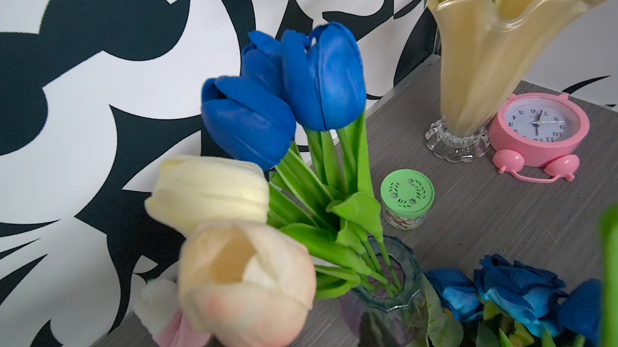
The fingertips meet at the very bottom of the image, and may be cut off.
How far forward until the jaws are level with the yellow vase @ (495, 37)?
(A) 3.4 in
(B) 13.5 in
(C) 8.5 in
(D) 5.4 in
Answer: C
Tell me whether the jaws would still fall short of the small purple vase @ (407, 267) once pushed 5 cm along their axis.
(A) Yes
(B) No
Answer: A
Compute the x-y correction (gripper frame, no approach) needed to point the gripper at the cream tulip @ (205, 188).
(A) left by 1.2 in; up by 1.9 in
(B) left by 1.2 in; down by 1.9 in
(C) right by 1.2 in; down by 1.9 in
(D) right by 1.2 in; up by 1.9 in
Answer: A
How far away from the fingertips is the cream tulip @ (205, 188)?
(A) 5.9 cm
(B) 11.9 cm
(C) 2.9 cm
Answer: A
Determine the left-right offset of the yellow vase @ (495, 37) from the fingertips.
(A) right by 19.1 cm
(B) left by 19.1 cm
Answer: A
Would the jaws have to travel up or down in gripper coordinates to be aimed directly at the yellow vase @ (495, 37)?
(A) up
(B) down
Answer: A
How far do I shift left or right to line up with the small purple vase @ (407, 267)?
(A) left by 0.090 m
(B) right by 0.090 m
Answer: B
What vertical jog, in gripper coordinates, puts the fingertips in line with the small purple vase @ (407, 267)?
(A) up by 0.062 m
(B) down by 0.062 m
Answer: B
